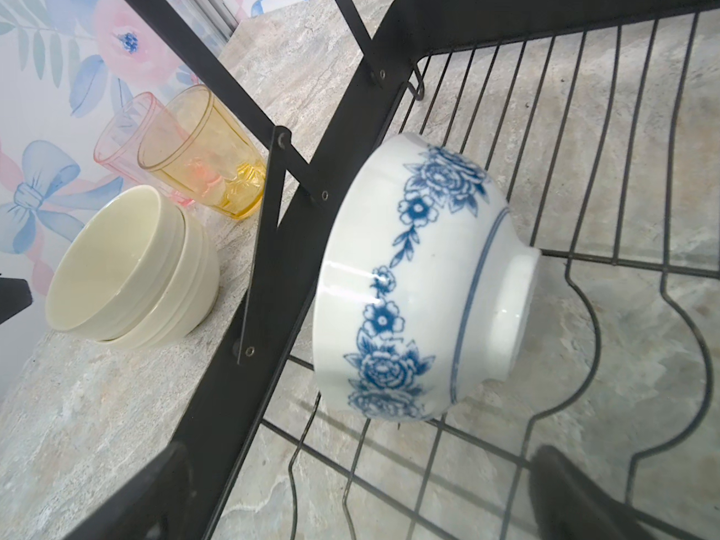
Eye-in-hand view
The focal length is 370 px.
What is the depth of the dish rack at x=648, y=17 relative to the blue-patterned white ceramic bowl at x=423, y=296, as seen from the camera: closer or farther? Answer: Farther
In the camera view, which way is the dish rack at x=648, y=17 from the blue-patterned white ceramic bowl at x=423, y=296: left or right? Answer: Right
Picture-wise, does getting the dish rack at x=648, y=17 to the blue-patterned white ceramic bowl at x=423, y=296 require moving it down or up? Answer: Down
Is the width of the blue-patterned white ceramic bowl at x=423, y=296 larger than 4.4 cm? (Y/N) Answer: Y
